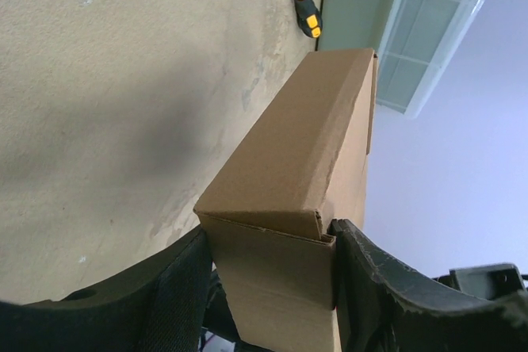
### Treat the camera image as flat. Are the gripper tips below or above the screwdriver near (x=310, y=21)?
below

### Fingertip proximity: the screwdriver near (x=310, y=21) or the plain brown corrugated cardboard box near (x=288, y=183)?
plain brown corrugated cardboard box

